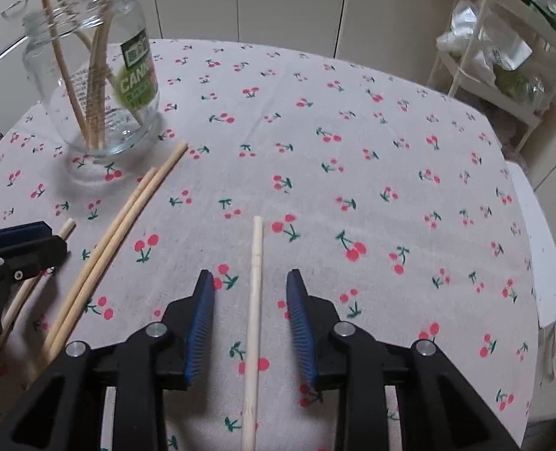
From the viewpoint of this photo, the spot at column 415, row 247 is 15 cm away.
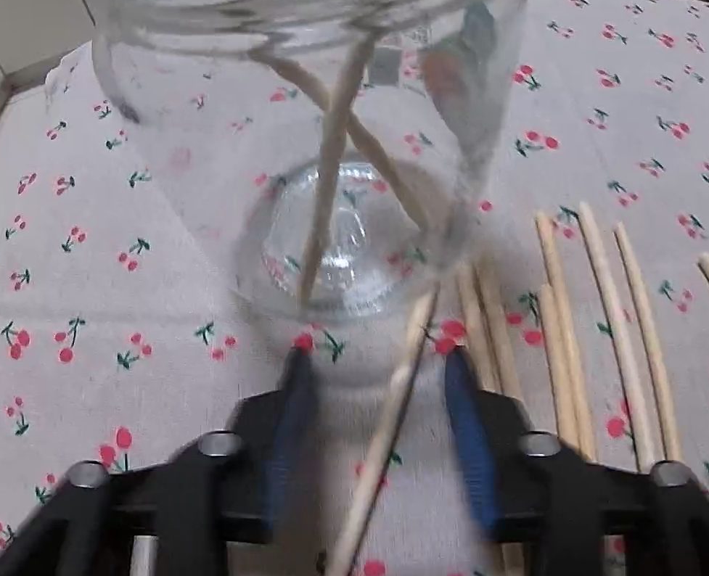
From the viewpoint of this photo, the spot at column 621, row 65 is 18 cm away.
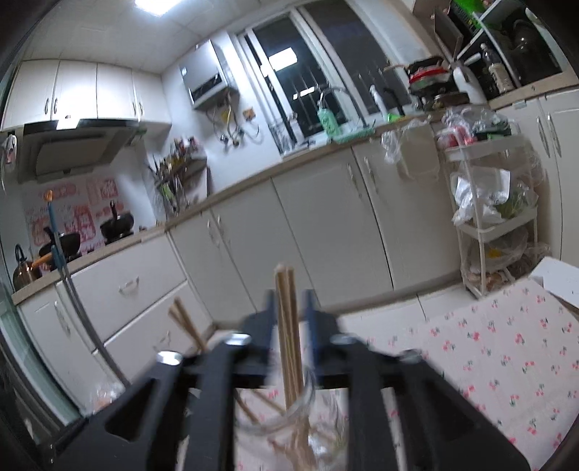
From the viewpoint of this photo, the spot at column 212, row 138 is 155 cm away.
